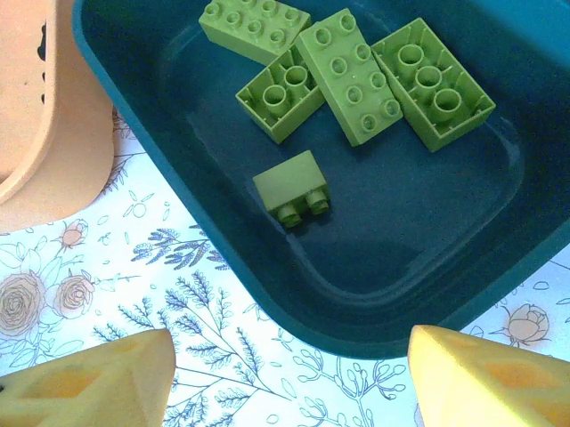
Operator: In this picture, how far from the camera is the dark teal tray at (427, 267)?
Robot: Looks like 0.176 m.
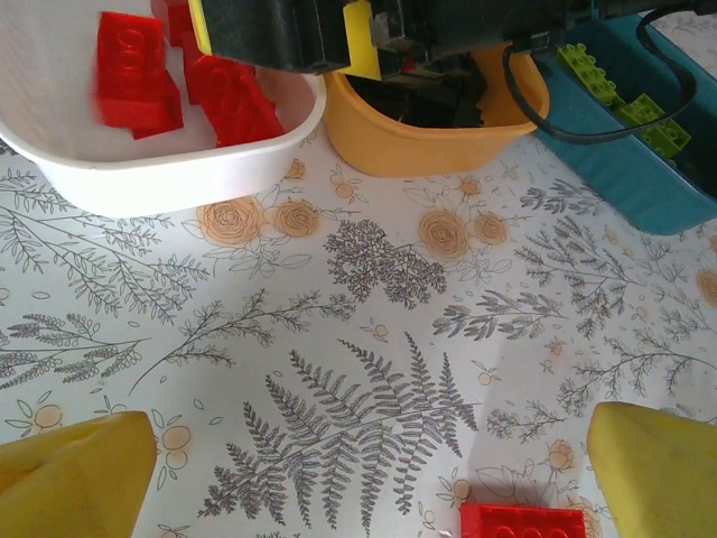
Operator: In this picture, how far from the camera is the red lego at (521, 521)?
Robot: Looks like 0.224 m.
